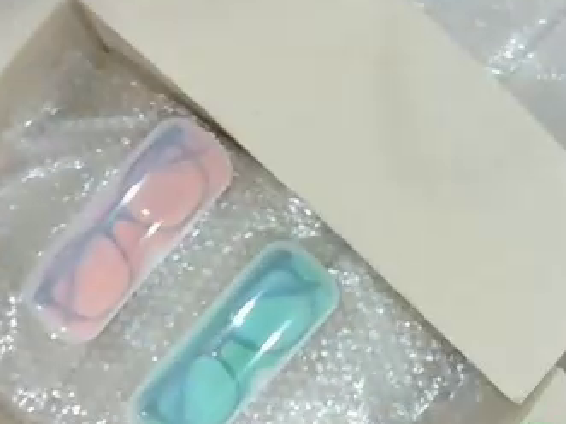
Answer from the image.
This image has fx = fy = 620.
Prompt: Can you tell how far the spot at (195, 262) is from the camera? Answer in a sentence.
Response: The estimated depth of the spot at (195, 262) from the camera is 41.6 centimeters.

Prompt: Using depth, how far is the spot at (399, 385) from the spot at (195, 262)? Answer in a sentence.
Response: distance from the spot at (399, 385) to the spot at (195, 262) is roughly 16.5 centimeters

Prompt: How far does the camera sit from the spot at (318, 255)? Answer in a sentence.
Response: The depth of the spot at (318, 255) is 42.1 centimeters.

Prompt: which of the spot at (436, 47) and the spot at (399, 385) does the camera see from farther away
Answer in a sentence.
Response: Given the spot at (436, 47) and the spot at (399, 385), the farther one from the lens is the spot at (399, 385).

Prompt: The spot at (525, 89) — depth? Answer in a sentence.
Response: The image puts the spot at (525, 89) at a depth of 42.7 centimeters.

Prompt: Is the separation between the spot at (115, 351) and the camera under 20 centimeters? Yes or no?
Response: No

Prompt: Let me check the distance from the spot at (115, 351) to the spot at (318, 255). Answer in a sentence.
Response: The actual distance between the spot at (115, 351) and the spot at (318, 255) is close to 15.4 centimeters.

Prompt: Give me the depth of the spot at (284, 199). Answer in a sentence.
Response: In this image, the depth of the spot at (284, 199) is roughly 42.3 centimeters.

